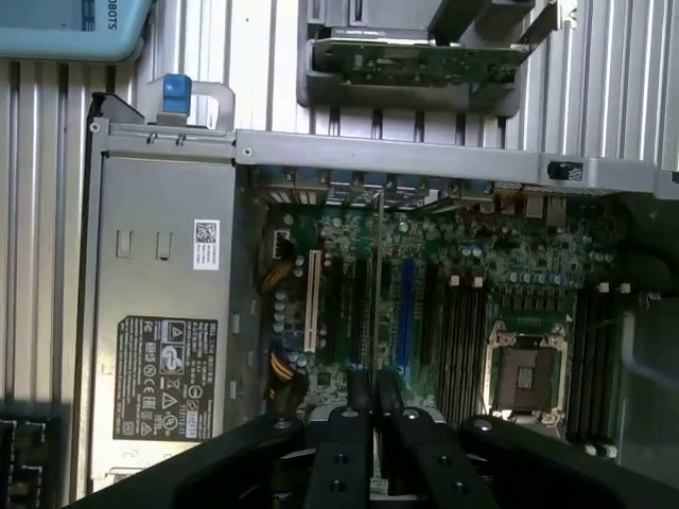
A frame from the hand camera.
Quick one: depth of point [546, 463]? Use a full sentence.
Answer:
Point [546, 463] lies at roughly 0.086 m from the camera.
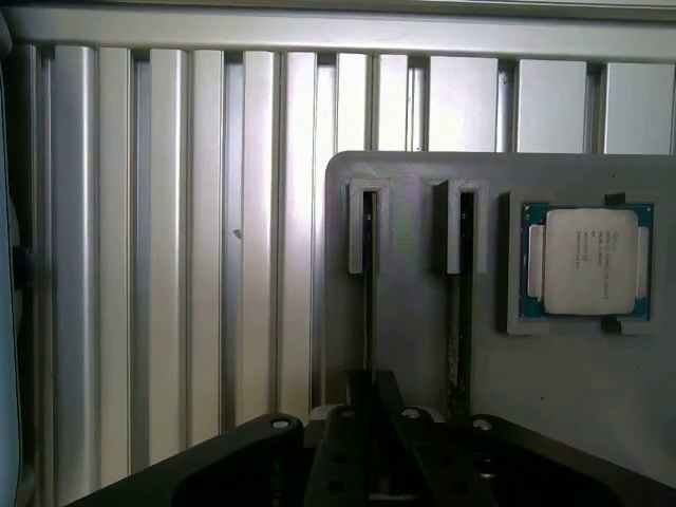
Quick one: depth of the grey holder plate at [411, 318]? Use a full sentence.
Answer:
The grey holder plate at [411, 318] lies at roughly 0.175 m from the camera.
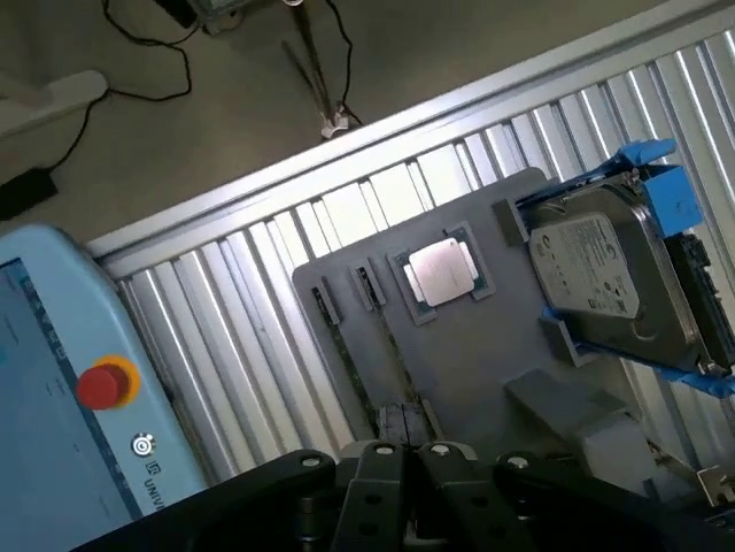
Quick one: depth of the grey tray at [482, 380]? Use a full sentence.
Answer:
The grey tray at [482, 380] lies at roughly 0.344 m from the camera.
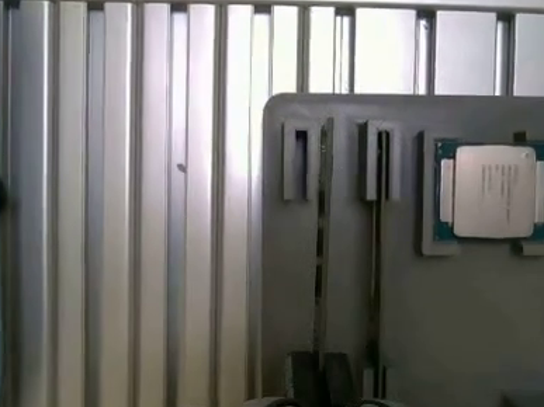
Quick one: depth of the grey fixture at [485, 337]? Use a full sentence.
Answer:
The grey fixture at [485, 337] lies at roughly 0.265 m from the camera.
